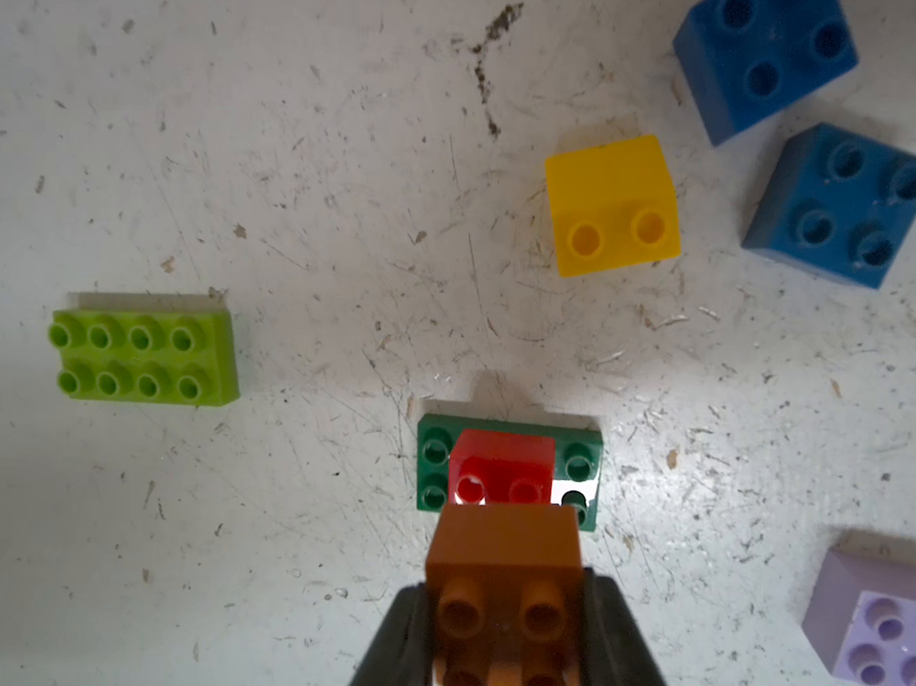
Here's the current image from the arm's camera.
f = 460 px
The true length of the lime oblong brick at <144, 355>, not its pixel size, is 2.6 inches.
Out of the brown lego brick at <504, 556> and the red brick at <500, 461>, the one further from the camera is the red brick.
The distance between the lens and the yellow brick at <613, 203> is 4.7 inches.
